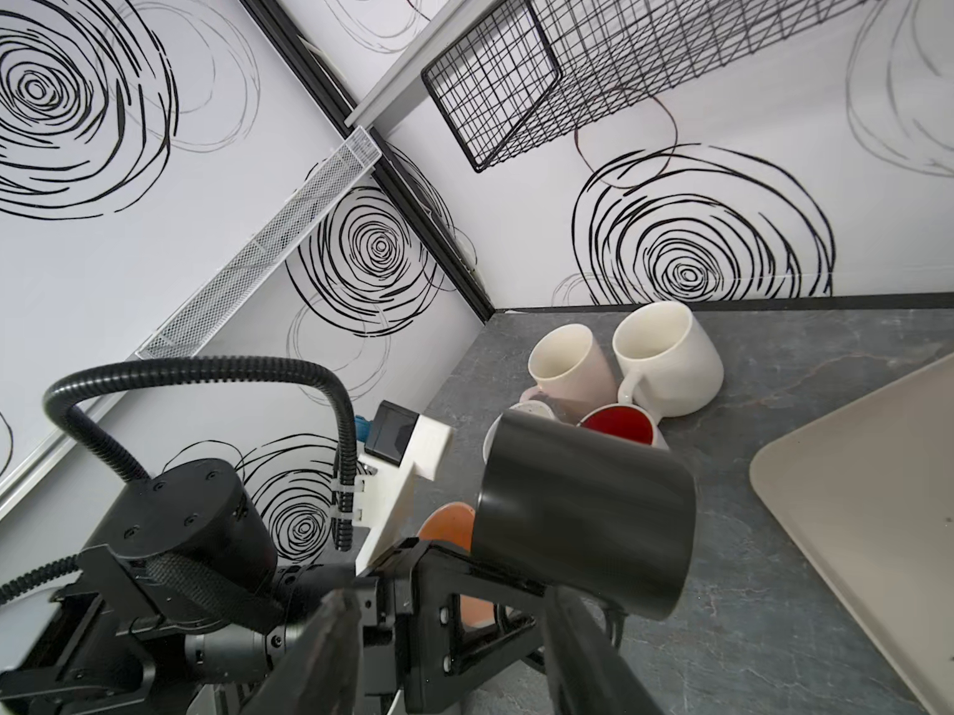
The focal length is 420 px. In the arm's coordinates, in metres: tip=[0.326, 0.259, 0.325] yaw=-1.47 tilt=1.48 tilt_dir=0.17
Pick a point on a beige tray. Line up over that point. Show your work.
Beige tray: at (910, 490)
Spot straight below the gripper: below the picture
Offset right in the picture ≈ 0.187 m
Offset up in the picture ≈ 0.152 m
Picture right, in the arm's axes = (cos(yaw), sin(yaw)) = (cos(-1.47), sin(-1.47)) = (0.101, -0.995)
Picture up, in the arm's axes = (-sin(yaw), cos(yaw)) = (0.995, 0.101)
Move = offset right · picture right + offset up · picture up = 0.187 · (0.101, -0.995) + 0.152 · (0.995, 0.101) = (0.170, -0.171) m
New position = tip + move = (0.326, 0.259) + (0.170, -0.171) = (0.496, 0.088) m
Distance to move = √(0.170² + (-0.171)²) = 0.241 m
Lined up before moving (within 0.02 m)? 0.241 ≥ 0.02, so no
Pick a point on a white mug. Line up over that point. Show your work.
White mug: at (669, 360)
Spot straight below the gripper: below the picture
Offset right in the picture ≈ 0.104 m
Offset up in the picture ≈ 0.293 m
Picture right, in the arm's axes = (cos(yaw), sin(yaw)) = (cos(-1.47), sin(-1.47)) = (0.101, -0.995)
Picture up, in the arm's axes = (-sin(yaw), cos(yaw)) = (0.995, 0.101)
Move = offset right · picture right + offset up · picture up = 0.104 · (0.101, -0.995) + 0.293 · (0.995, 0.101) = (0.302, -0.074) m
New position = tip + move = (0.326, 0.259) + (0.302, -0.074) = (0.628, 0.185) m
Distance to move = √(0.302² + (-0.074)²) = 0.311 m
Lined up before moving (within 0.02 m)? 0.311 ≥ 0.02, so no
